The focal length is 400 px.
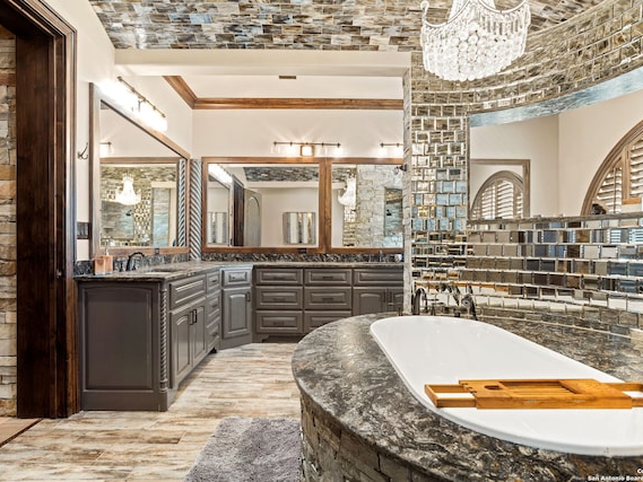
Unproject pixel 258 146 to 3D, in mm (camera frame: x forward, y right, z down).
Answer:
(5101, -810, -1217)

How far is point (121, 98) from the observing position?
10.7ft

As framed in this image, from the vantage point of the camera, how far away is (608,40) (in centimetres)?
200

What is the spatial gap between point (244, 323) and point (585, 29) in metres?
3.82

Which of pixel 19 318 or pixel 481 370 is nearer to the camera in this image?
pixel 481 370

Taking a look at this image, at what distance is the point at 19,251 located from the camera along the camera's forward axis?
2.53m

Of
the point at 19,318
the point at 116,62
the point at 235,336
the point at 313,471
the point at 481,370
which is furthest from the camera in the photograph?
the point at 235,336

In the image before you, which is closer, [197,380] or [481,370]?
[481,370]

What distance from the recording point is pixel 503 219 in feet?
7.70

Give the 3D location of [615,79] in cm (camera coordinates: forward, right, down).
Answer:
(196, 145, -80)

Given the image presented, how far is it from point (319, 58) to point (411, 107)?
0.94m

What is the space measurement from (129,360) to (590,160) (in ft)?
9.95

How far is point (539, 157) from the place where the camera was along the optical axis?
2274 millimetres

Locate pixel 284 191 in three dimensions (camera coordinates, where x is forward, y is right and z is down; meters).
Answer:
(5.08, -0.48, -0.64)

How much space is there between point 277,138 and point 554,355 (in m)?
4.26

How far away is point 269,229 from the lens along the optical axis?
5.05 metres

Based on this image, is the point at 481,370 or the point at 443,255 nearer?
the point at 481,370

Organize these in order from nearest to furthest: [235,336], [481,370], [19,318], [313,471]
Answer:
[313,471] < [481,370] < [19,318] < [235,336]

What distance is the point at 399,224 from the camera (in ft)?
16.6

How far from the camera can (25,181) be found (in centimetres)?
253

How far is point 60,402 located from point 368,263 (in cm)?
310

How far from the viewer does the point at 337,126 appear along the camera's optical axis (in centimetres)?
508

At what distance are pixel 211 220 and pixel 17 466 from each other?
10.9 feet
